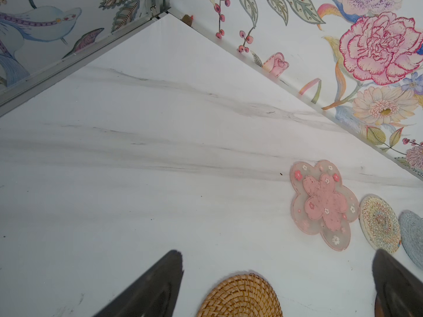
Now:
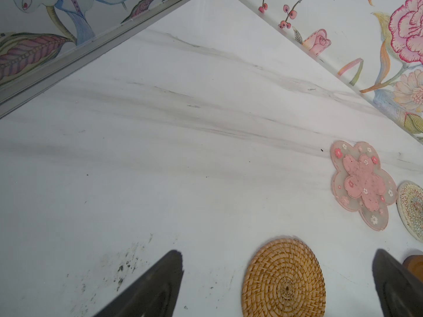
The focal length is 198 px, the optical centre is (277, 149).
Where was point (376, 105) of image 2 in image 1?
[339, 121]
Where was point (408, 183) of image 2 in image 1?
[370, 197]
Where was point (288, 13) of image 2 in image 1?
[244, 38]
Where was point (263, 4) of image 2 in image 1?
[220, 30]
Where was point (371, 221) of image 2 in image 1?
[332, 242]
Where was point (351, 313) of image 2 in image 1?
out of view
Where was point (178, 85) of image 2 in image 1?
[121, 123]
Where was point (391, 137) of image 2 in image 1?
[353, 152]
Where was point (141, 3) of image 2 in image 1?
[85, 37]
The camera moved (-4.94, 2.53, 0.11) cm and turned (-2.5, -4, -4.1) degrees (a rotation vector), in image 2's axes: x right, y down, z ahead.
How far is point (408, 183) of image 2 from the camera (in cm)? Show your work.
Same point in image 1: (370, 197)
Lens distortion: small
Without the rotation = (370, 197) rotated by (2.5, 4, 4.1) degrees = (383, 197)
Disparity in x = 383 - 408 = -25 px
Pixels from centre = 383 - 277 = 106 px
Depth = (focal length × move right - pixels from centre × move ahead) / disparity = (198 × (-4.94) - 106 × 0.11) / (-25) = (-978.12 - 11.66) / (-25) = -989.78 / (-25) = 39.6 cm
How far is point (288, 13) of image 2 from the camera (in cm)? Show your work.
Same point in image 1: (244, 38)
Lens distortion: small, but non-square pixels can throw off triangulation
Depth ≈ 43.8 cm
